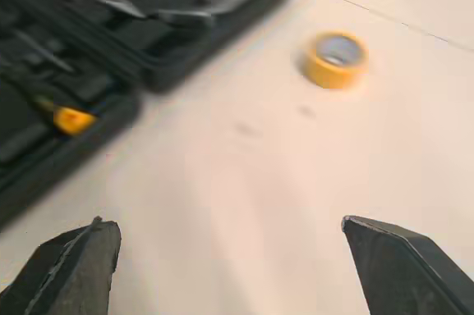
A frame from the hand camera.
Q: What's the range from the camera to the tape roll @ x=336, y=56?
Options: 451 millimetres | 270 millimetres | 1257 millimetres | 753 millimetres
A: 270 millimetres
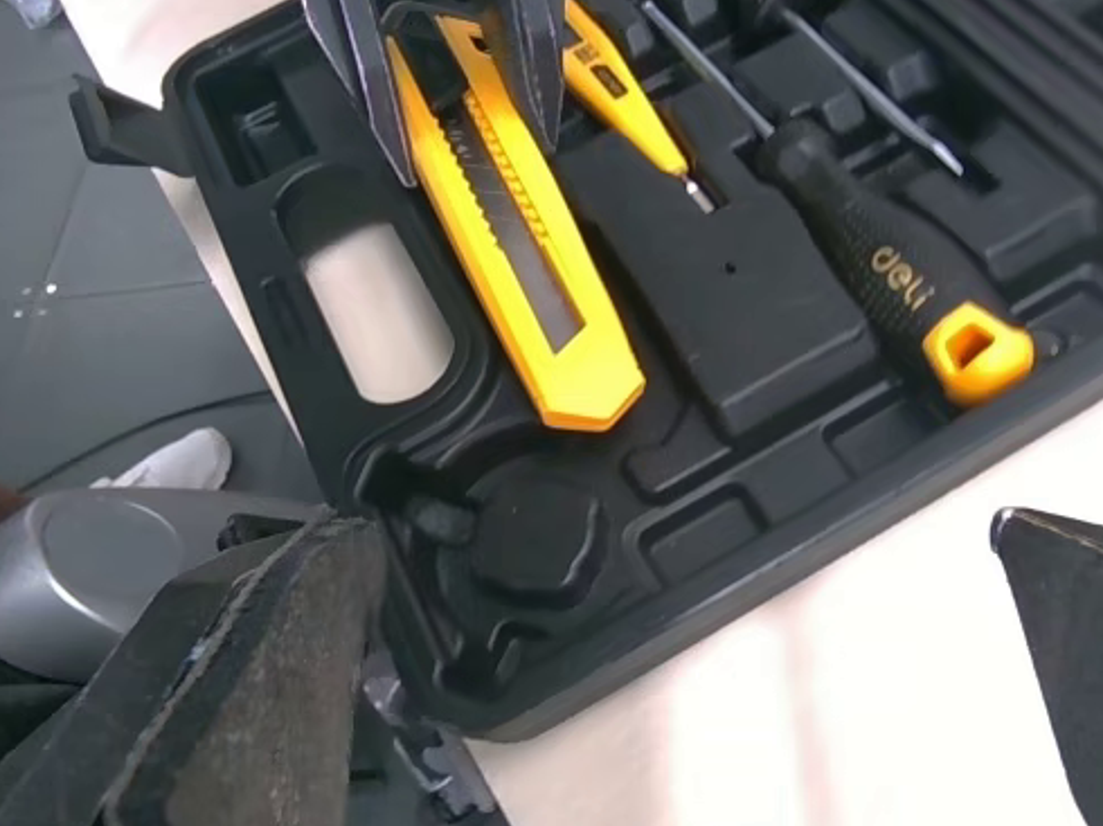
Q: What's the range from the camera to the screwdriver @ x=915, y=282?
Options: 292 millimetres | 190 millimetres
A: 190 millimetres
